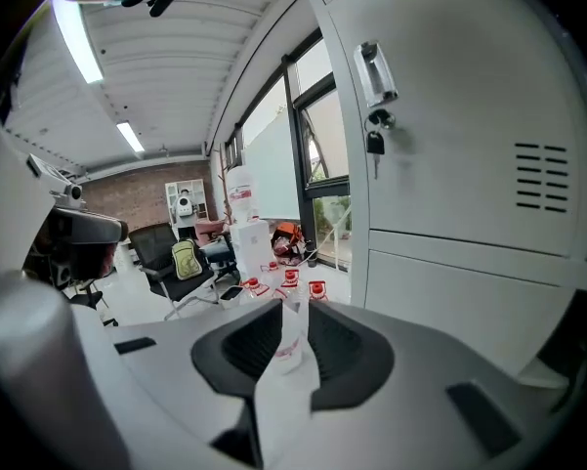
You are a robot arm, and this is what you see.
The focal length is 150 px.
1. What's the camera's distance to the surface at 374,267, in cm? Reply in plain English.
From the lens, the surface at 374,267 is about 21.1cm away.
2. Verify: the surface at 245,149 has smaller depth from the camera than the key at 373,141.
No.
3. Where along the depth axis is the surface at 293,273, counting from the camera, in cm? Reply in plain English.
The estimated depth of the surface at 293,273 from the camera is 103.8cm.
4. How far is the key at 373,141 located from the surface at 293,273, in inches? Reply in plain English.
The distance of the key at 373,141 from the surface at 293,273 is about 38.7in.
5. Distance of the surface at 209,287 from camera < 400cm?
Yes.
